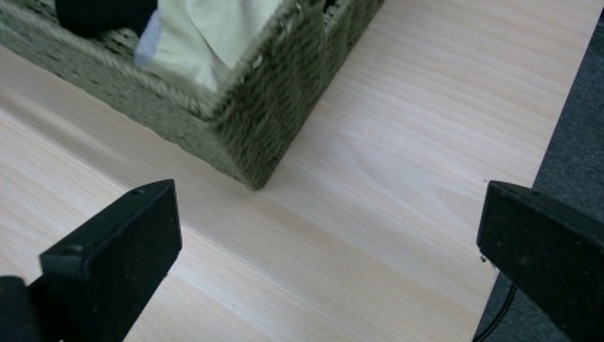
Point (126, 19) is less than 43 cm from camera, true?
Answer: yes
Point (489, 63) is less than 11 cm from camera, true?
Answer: no
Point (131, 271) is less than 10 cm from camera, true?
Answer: yes
